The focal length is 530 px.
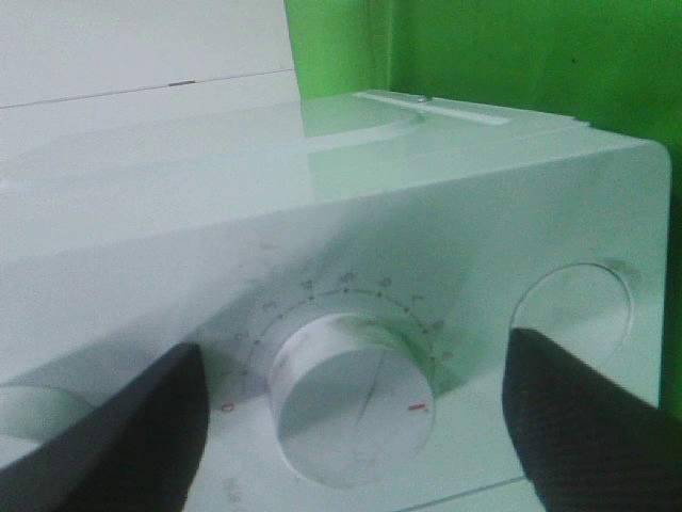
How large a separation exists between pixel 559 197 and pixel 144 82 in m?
0.711

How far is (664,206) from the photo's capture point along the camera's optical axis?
135 millimetres

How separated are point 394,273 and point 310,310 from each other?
22 millimetres

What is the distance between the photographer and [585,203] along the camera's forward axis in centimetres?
13.0

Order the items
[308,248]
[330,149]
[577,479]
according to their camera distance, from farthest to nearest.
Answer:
[330,149] > [308,248] > [577,479]

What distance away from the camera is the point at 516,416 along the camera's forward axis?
0.349ft

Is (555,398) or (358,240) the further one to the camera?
(358,240)

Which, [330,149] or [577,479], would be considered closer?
[577,479]

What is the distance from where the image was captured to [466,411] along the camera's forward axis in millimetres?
140

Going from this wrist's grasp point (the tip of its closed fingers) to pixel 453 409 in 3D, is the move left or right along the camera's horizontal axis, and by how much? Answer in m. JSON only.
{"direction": "right", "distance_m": 0.029}

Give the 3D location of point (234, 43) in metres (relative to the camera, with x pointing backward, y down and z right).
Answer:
(-0.728, -0.262, -0.145)

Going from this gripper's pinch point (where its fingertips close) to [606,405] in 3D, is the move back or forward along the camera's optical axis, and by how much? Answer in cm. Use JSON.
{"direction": "back", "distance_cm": 3.2}

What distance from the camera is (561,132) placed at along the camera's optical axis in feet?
0.514

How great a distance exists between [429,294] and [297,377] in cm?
3.8

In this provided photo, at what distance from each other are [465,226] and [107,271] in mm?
81

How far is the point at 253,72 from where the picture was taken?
74.5 centimetres

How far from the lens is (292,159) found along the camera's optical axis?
16.7cm

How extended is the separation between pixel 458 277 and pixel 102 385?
85 mm

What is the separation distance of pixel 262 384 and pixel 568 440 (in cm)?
6.9

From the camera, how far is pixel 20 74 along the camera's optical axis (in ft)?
2.379

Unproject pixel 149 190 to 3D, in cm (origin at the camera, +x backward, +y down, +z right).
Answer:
(-14.8, -1.3, -5.3)

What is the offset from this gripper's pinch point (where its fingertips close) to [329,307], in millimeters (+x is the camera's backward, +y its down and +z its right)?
(-5, -14, -3)

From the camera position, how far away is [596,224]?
13.2cm

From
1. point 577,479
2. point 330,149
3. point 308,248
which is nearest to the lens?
point 577,479

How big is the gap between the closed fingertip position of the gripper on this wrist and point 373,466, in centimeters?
2.2

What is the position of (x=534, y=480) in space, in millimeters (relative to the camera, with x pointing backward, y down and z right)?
(-98, 45, 35)

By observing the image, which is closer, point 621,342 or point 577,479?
point 577,479
